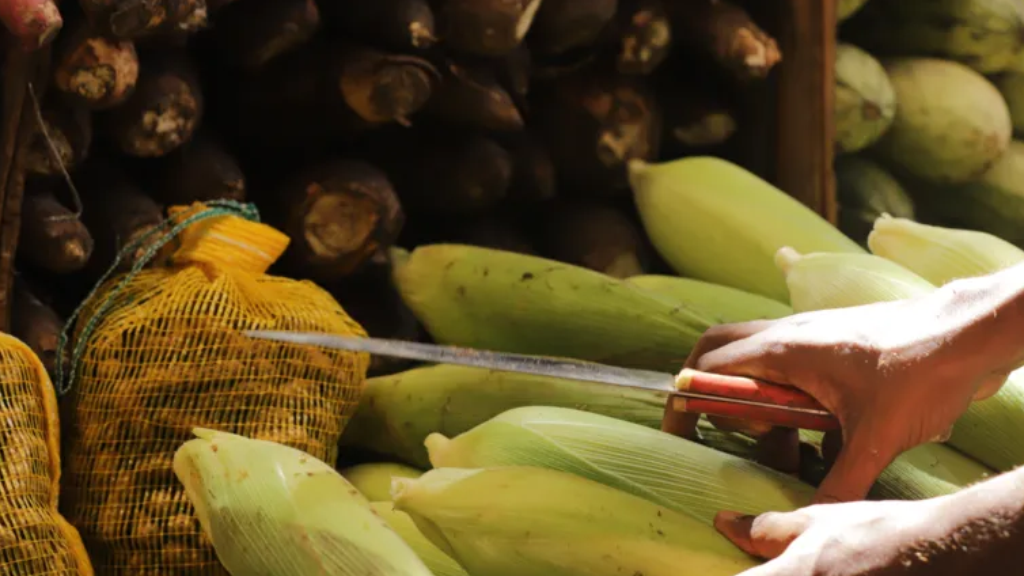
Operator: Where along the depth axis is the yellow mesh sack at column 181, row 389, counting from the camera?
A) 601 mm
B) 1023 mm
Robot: B) 1023 mm
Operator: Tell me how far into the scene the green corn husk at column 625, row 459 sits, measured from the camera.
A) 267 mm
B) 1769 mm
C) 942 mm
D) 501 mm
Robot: C) 942 mm
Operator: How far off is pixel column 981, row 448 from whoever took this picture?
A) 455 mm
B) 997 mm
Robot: B) 997 mm
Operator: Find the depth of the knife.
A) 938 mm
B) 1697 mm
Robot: A) 938 mm
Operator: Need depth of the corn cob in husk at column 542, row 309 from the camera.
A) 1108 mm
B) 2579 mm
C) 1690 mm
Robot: A) 1108 mm
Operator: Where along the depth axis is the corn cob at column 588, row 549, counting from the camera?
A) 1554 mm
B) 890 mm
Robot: B) 890 mm
